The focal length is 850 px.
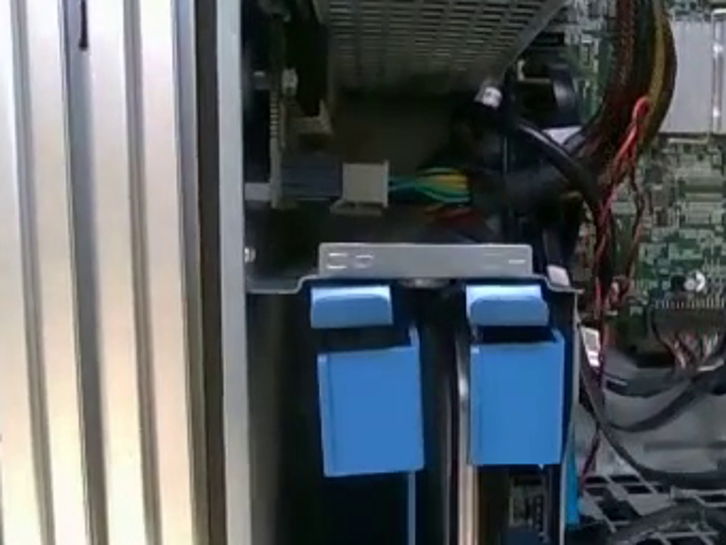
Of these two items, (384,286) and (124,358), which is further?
(124,358)

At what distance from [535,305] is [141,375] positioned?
0.636 feet

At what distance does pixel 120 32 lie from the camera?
319 mm

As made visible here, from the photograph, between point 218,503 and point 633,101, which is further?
point 633,101

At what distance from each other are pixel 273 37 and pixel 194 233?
146 mm

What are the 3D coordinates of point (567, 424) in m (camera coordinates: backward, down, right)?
(-0.177, 0.033, 0.044)

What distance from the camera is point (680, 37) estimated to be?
0.981 feet

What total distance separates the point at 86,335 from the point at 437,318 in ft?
0.590

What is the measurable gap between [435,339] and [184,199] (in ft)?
0.536

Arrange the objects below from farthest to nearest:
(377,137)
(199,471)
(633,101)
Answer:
(199,471), (377,137), (633,101)

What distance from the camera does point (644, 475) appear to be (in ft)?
1.023

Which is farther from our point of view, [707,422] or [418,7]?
[707,422]

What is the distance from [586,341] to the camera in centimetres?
26.5

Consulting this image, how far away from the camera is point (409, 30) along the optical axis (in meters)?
0.203

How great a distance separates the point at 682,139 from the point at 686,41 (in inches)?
1.40

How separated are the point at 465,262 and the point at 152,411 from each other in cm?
18.7

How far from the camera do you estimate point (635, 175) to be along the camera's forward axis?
1.007ft

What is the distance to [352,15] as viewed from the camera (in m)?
0.190

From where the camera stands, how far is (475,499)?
0.182 m

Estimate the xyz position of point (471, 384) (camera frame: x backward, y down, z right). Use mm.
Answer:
(-175, 23, 23)

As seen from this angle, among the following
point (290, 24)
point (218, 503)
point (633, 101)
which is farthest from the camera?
point (633, 101)

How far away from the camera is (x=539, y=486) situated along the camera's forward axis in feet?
0.593

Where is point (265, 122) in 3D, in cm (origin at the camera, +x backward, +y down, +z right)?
(-18.9, -3.2, -2.1)
